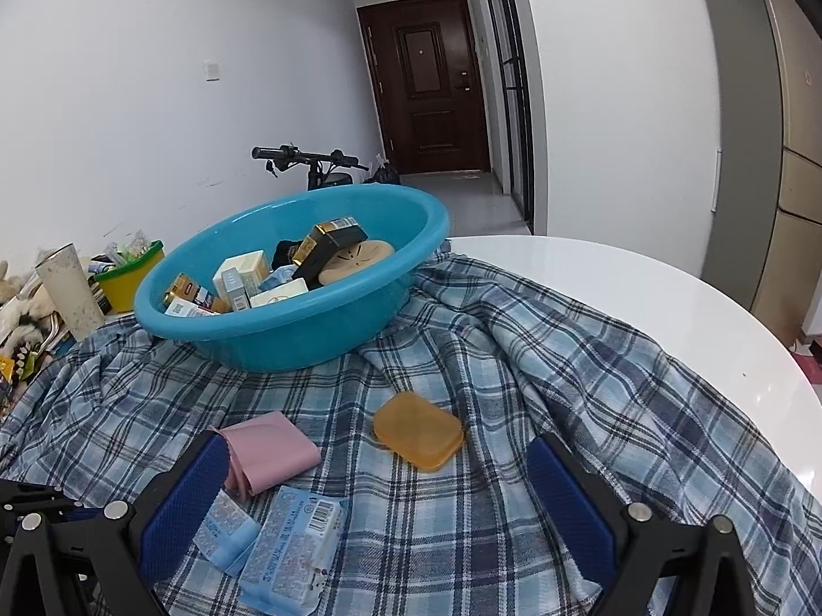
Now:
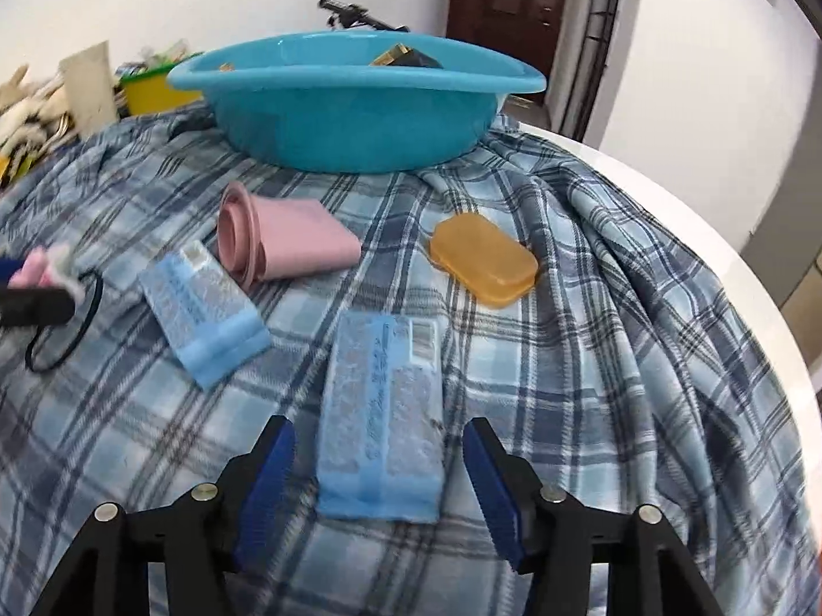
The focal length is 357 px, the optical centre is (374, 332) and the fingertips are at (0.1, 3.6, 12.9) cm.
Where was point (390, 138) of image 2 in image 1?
[332, 328]
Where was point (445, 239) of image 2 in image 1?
[384, 423]
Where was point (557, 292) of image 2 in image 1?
[479, 447]
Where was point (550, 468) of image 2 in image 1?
[488, 587]
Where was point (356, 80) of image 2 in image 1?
[285, 319]
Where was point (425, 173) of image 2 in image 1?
[366, 351]
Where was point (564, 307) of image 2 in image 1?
[485, 458]
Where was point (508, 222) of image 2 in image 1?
[439, 383]
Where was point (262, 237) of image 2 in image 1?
[243, 467]
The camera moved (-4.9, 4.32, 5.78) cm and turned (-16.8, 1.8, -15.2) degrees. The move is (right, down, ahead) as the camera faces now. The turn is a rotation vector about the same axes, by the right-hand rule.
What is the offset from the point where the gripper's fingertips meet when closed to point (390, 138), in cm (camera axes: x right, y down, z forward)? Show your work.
In image 1: (332, 328)
Lens distortion: too large to triangulate
Depth by eye ≈ 22.0 cm
Right of the camera ≈ 1.1 cm
Down from the camera ≈ -13.4 cm
Offset = (right, down, depth) - fingertips = (1.1, -13.4, 22.0) - (0.1, 3.6, 12.9) = (1.0, -17.0, 9.1) cm
Would the fingertips close on that exact spot? no
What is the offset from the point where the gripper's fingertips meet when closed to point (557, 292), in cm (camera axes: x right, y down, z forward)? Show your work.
In image 1: (479, 447)
Lens distortion: too large to triangulate
Depth by eye ≈ 16.7 cm
Right of the camera ≈ 9.5 cm
Down from the camera ≈ -2.1 cm
Offset = (right, down, depth) - fingertips = (9.5, -2.1, 16.7) - (0.1, 3.6, 12.9) = (9.4, -5.7, 3.8) cm
Would the fingertips close on that exact spot? no
